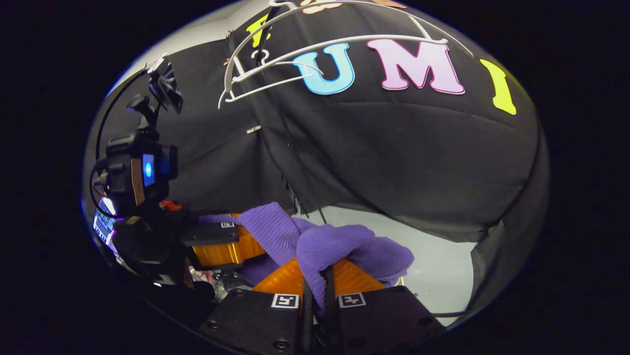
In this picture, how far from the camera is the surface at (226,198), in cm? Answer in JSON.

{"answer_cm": 86.4}

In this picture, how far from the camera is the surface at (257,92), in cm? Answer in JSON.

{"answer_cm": 78.3}

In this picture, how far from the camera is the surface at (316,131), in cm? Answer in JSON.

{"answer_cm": 72.1}

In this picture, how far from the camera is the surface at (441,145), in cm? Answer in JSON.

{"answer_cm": 42.1}

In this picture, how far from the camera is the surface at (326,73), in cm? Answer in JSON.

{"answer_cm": 49.3}

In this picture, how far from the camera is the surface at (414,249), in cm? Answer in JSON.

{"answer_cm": 56.1}

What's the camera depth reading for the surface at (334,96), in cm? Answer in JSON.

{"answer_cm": 55.9}

